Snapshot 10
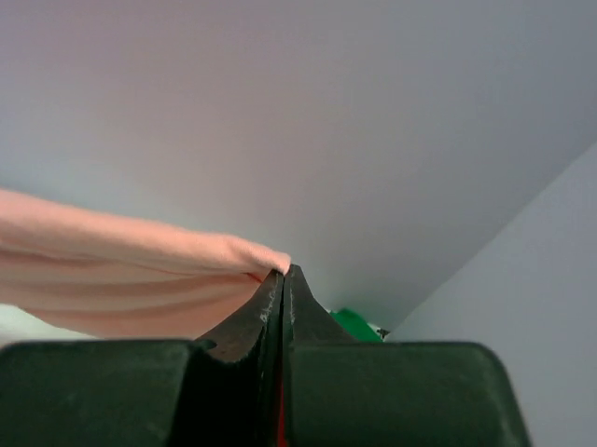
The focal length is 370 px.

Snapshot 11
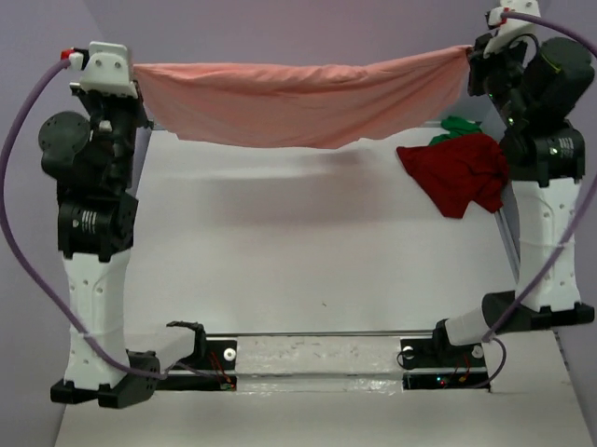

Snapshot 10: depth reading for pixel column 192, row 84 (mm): 504
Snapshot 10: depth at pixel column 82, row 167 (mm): 636
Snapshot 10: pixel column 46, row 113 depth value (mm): 569
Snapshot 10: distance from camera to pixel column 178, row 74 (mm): 498
